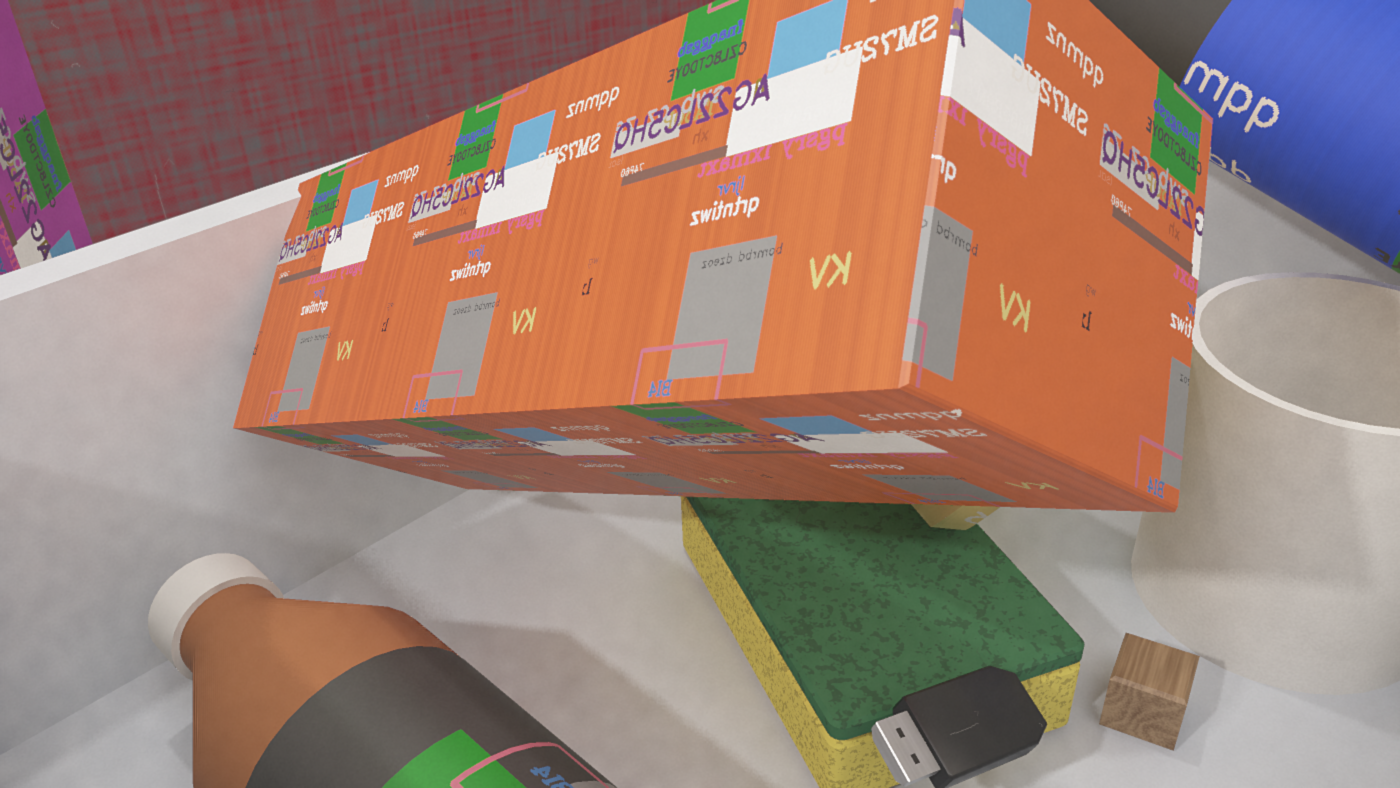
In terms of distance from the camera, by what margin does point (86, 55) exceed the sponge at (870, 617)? Just about 0.408 metres.
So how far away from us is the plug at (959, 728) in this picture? Roughly 0.254 metres.
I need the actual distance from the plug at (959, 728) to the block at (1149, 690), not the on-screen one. I'd say 0.061 metres.
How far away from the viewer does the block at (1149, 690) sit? The depth is 0.284 metres.
